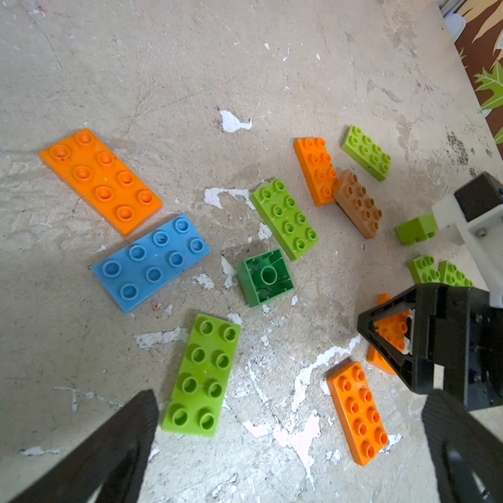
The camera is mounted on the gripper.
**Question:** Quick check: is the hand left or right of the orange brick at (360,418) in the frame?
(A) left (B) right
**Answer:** (A) left

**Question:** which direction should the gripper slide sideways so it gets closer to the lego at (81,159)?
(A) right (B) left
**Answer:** (B) left

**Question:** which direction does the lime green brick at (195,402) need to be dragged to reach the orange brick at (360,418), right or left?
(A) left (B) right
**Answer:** (B) right

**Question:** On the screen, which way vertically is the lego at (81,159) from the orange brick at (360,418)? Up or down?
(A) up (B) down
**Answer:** (A) up

